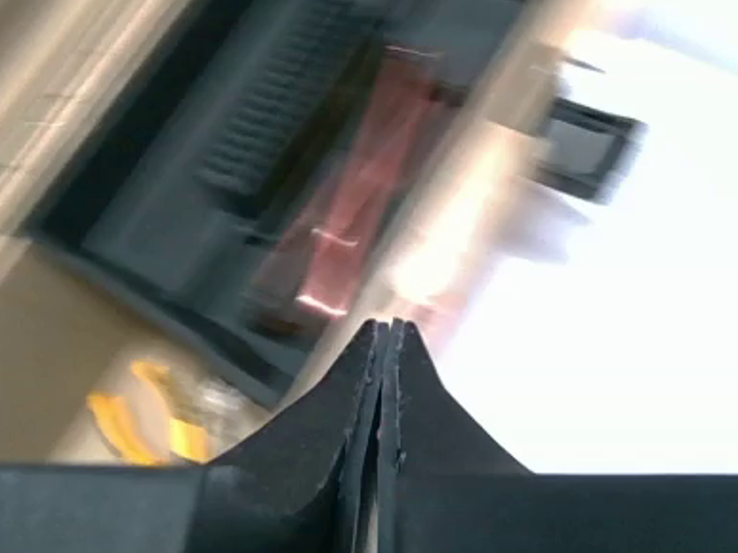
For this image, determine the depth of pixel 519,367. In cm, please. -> Roughly 49.5 cm.
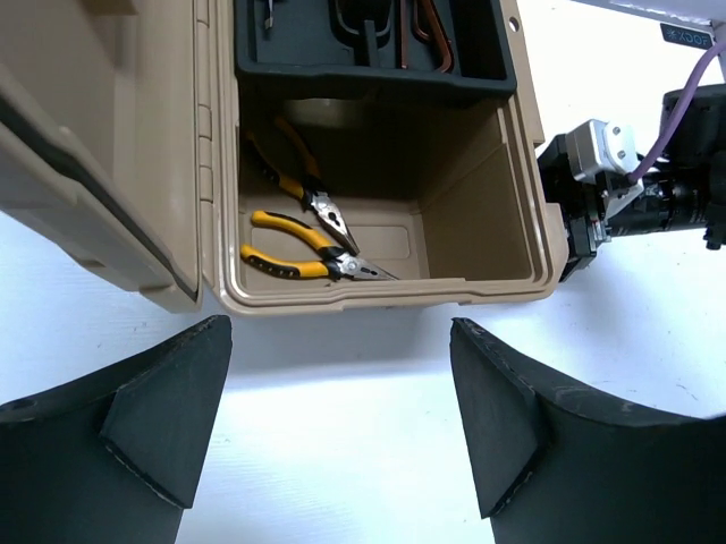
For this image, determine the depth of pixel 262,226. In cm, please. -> Roughly 42.9 cm.
